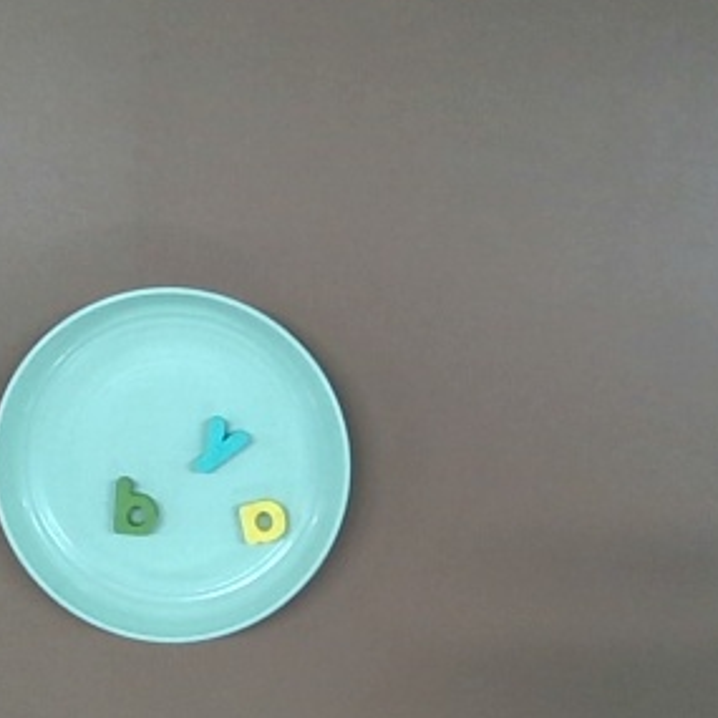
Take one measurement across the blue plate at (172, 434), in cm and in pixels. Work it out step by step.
True span: about 19.9 cm
Opposite edges: (170, 288), (170, 641)
Span in pixels = 641 - 288 = 353 px
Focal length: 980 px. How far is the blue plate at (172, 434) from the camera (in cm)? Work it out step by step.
Depth = focal length * true span / span in pixels = 980 * 19.9 / 353 = 55.2 cm
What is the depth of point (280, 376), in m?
0.546
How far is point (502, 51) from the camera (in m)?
0.528
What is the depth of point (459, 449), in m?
0.561
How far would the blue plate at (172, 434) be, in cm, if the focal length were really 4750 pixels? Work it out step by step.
Depth = focal length * true span / span in pixels = 4750 * 19.9 / 353 = 267.8 cm
